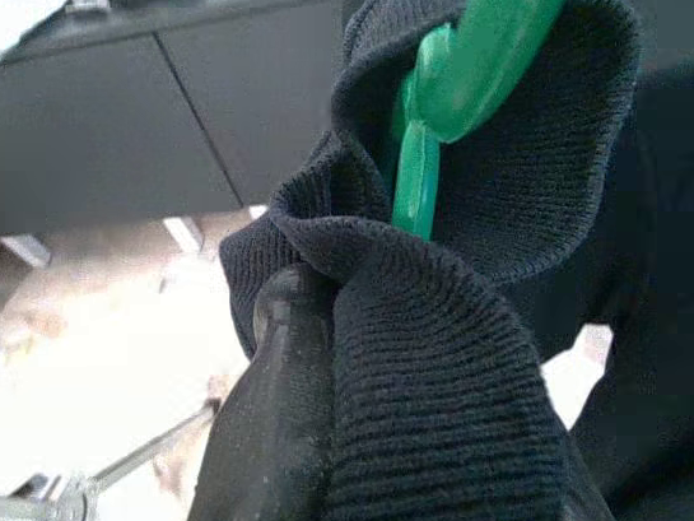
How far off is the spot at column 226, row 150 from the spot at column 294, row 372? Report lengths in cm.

66.7 centimetres

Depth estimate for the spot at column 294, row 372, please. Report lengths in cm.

6.2 centimetres

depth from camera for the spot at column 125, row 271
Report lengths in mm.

1015 millimetres

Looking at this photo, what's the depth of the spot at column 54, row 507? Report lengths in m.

0.453 metres

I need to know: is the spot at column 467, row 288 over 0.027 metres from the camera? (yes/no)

Yes

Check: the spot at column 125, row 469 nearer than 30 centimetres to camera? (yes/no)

No

